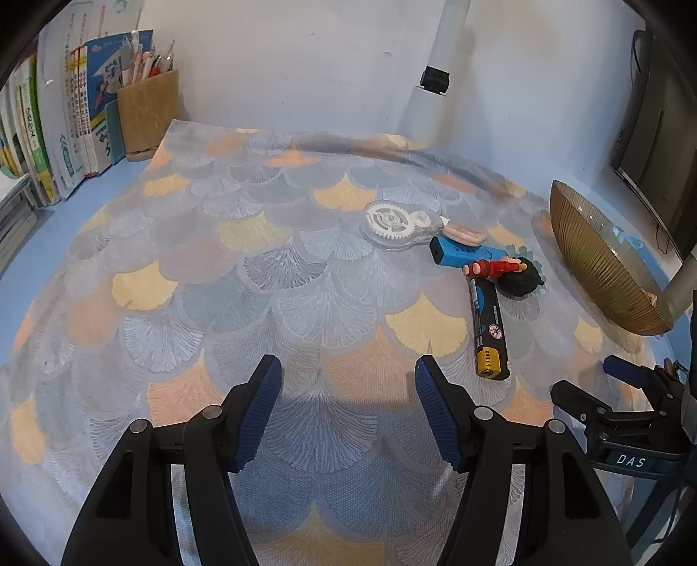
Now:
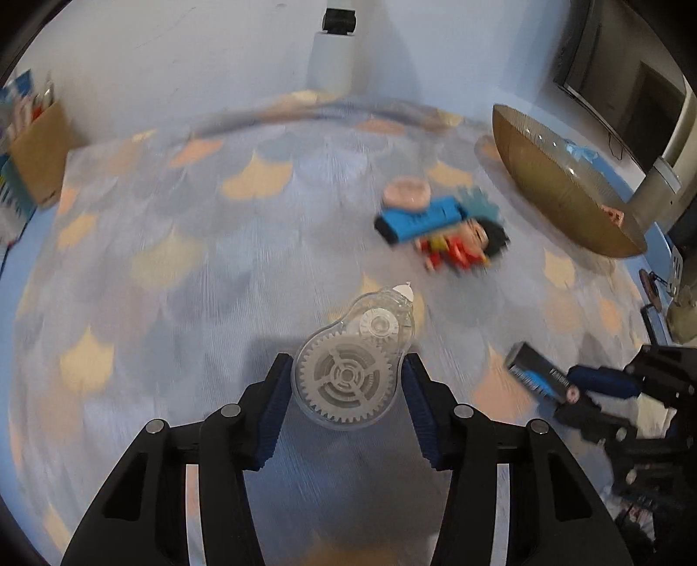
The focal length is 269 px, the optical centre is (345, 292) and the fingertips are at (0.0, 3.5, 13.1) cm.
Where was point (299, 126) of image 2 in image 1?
[386, 163]
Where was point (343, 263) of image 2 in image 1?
[406, 279]
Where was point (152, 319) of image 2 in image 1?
[225, 272]
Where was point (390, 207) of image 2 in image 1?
[444, 235]
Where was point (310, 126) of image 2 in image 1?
[396, 166]
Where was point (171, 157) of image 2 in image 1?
[270, 157]
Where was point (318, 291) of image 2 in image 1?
[381, 294]
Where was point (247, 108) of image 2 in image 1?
[345, 137]
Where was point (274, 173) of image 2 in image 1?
[360, 195]
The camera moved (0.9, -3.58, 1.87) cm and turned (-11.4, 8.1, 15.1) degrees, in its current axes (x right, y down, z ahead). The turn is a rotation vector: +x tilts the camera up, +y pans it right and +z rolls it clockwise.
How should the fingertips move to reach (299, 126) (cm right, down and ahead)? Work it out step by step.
Same point in image 1: (386, 163)
Lens distortion: too large to triangulate
Depth by eye: about 22.2 cm
Right of the camera: about -4.5 cm
Down from the camera: about -16.1 cm
Offset = (right, down, depth) - fingertips = (-4.5, -16.1, 22.2) - (0.0, 3.5, 13.1) = (-4.5, -19.6, 9.1) cm
Would the fingertips close on that exact spot? no
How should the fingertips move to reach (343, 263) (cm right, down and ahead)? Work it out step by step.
Same point in image 1: (406, 279)
Lens distortion: small
With the camera's turn undone = (406, 279) rotated by (11.4, -8.1, -15.1) degrees = (356, 215)
Parallax in y = 215 - 263 = -48 px
Pixels from centre = 215 - 292 = -77 px
Depth = (focal length * move down - pixels from centre * move ahead) / parallax = (269 * (-3.58) - (-77) * 1.87) / (-48) = (-963.02 - (-143.99)) / (-48) = -819.03 / (-48) = 17.1 cm
Right of the camera = (x - centre x) * depth / focal length = (343 - 345) * 17.1 / 269 = -0.1 cm
Down from the camera = (y - centre y) * depth / focal length = (263 - 292) * 17.1 / 269 = -1.8 cm
Offset = (right, down, depth) - fingertips = (-0.1, -1.8, 17.1) - (0.0, 3.5, 13.1) = (-0.1, -5.3, 4.0) cm
Would the fingertips close on that exact spot? no
